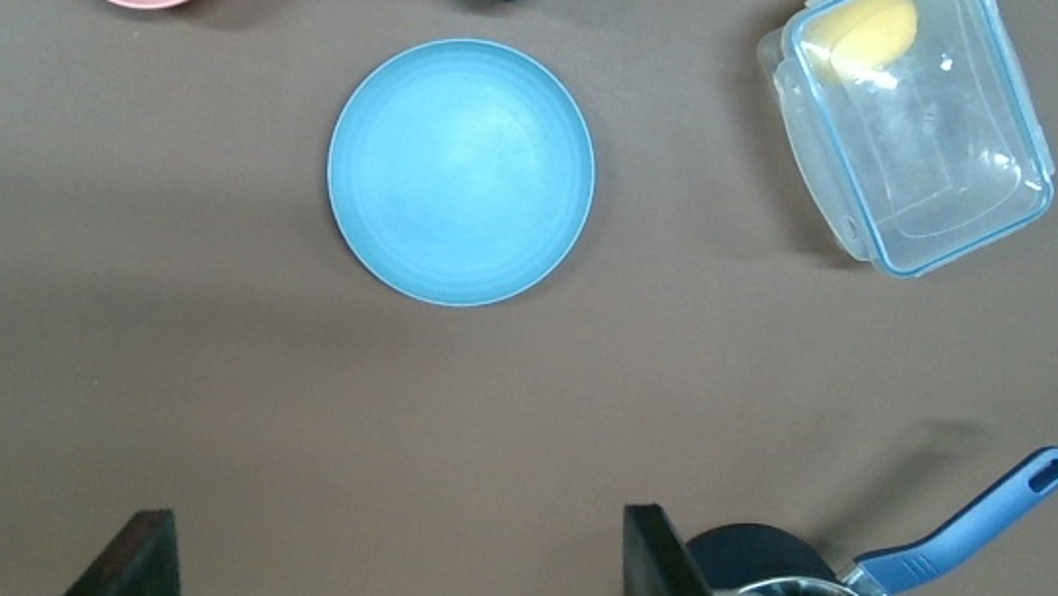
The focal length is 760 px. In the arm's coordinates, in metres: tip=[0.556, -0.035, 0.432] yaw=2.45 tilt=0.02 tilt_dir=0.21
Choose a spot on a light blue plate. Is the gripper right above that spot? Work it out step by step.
Light blue plate: pixel (461, 171)
Going straight down, the gripper lands at: (442, 242)
Error right in the picture: about 0.015 m
Error up in the picture: about 0.055 m
Picture right, in the arm's axes = (cos(yaw), sin(yaw)) = (cos(2.45), sin(2.45)) = (-0.770, 0.638)
Picture up, in the arm's axes = (-sin(yaw), cos(yaw)) = (-0.638, -0.770)
Move = error right * picture right + error up * picture up = 0.015 * (-0.770, 0.638) + 0.055 * (-0.638, -0.770) = (-0.047, -0.033) m
Target = tip + move = (0.556, -0.035) + (-0.047, -0.033) = (0.509, -0.068) m
Distance to move = sqrt((-0.047)^2 + (-0.033)^2) = 0.057 m
Lined up (within 0.02 m)? 0.057 >= 0.02, so no
